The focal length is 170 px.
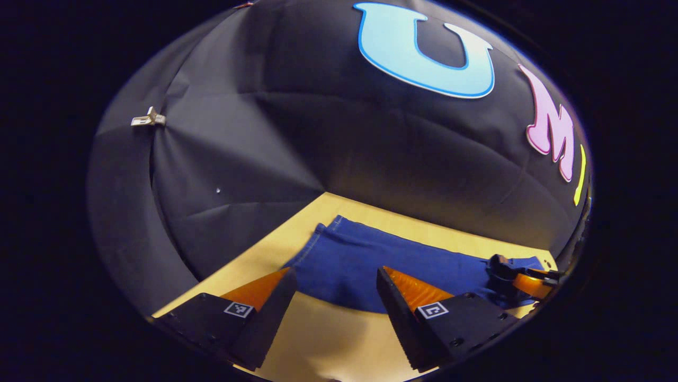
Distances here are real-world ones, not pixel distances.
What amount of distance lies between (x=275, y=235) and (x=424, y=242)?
0.34m

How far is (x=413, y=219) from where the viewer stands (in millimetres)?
450

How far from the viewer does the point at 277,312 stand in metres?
0.08

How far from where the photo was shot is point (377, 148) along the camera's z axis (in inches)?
14.11

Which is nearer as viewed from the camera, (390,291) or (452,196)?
(390,291)

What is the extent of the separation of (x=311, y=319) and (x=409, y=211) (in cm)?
39.3

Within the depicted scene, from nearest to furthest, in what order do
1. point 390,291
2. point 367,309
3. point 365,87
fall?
point 390,291
point 367,309
point 365,87

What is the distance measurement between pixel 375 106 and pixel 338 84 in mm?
95

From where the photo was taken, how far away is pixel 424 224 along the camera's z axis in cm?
43.3

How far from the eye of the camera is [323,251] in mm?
274

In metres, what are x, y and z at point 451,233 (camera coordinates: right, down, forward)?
(0.327, 0.132, 0.402)

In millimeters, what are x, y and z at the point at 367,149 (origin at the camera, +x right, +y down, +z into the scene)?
(66, -114, 369)

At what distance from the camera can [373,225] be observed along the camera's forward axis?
1.311ft

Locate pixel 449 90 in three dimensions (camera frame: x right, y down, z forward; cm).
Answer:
(21.0, -22.1, 21.0)

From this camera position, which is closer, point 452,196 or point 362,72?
point 362,72

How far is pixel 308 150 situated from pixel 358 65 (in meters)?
0.27

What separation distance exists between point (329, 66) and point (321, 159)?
0.27m

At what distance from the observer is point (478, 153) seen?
0.872 feet

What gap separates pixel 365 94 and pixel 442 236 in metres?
0.44

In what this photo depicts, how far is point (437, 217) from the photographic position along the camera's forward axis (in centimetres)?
41.8

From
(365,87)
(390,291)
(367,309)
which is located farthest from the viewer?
(365,87)

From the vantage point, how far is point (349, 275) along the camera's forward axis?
0.24m
